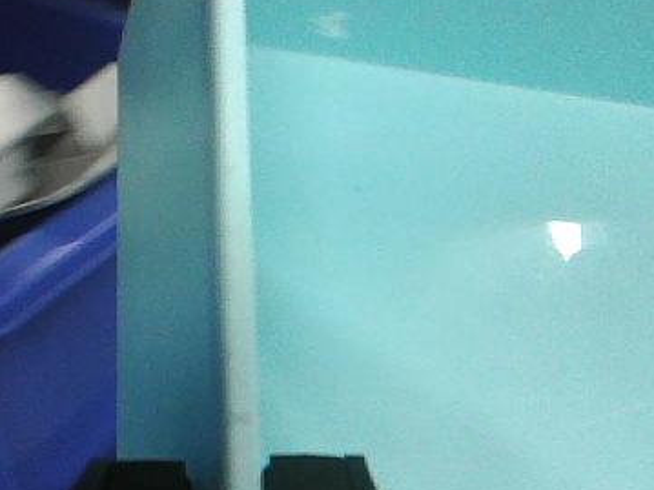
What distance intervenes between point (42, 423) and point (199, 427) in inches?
10.56

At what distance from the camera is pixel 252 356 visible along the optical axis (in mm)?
105

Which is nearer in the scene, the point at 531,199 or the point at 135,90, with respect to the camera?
the point at 135,90

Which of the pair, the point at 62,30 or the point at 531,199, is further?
the point at 62,30

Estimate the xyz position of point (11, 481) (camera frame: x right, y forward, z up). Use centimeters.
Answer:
(-12.7, 35.1, -9.6)

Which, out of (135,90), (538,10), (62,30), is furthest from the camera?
(62,30)

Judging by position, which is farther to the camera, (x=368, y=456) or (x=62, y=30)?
(x=62, y=30)

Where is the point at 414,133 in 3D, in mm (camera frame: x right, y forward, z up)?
(22, 238, 29)

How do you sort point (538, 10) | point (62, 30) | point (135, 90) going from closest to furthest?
point (135, 90) → point (538, 10) → point (62, 30)

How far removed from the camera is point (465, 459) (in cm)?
20.8

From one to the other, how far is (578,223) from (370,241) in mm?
61

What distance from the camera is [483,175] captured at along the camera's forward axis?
9.47 inches

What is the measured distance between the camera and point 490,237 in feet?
0.773

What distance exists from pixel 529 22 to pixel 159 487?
0.176 m

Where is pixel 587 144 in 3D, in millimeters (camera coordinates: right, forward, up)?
(70, 257, 27)

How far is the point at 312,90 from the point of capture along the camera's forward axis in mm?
235

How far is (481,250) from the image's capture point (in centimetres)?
23.3

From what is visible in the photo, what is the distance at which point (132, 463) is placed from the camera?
101 mm

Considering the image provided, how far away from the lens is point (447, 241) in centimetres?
23.0

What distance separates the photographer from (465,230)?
23.3 cm

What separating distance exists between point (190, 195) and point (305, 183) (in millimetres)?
112

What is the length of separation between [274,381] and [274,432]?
12 mm
